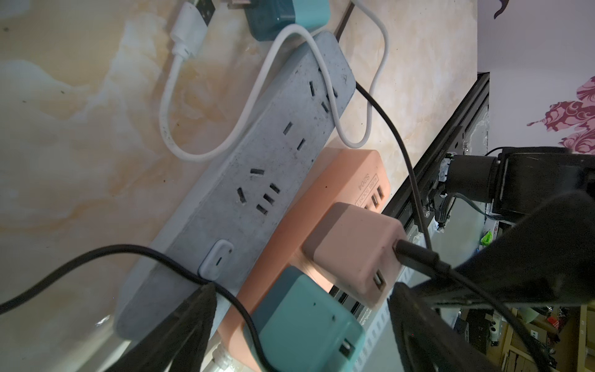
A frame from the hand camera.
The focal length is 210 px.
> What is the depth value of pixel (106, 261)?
around 9.1 centimeters
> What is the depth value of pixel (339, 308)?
around 9.2 centimeters
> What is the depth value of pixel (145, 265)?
around 8.4 centimeters
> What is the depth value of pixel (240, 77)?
around 12.0 centimeters
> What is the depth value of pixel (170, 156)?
around 10.2 centimeters
